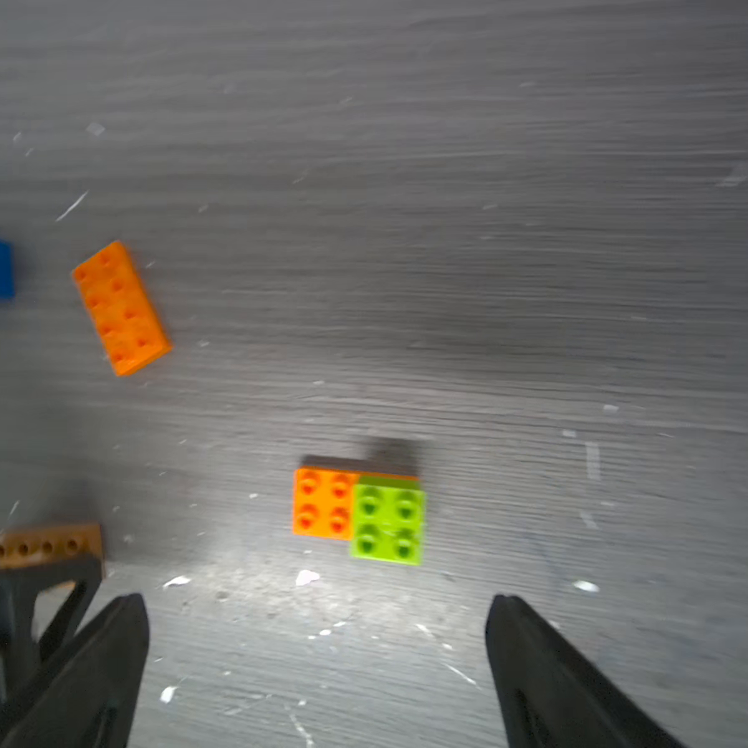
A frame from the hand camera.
For someone opposite the camera, to bring the green square brick @ column 390, row 500 closer to the orange brick @ column 119, row 307, should I say move it to your right or left?

right

If your eyes travel down the frame, which of the green square brick @ column 390, row 500 or the orange brick @ column 119, row 307 is the final one they meet?

the green square brick

If a scanner read the photo column by column starting from the right, which would it reach first: the green square brick @ column 390, row 500 or the orange brick @ column 119, row 307?

the green square brick

